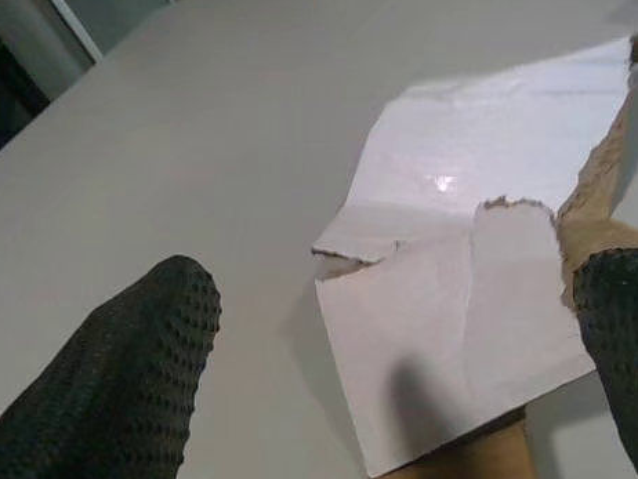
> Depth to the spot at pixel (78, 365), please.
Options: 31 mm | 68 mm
68 mm
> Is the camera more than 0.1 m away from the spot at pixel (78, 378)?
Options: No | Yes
No
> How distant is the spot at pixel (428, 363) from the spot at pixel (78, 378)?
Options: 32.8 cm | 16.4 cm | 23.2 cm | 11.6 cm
11.6 cm
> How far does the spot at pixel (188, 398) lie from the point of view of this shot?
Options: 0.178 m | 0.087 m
0.087 m
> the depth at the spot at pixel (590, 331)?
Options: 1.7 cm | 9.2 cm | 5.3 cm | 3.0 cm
9.2 cm
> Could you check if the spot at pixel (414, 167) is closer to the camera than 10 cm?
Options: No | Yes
No
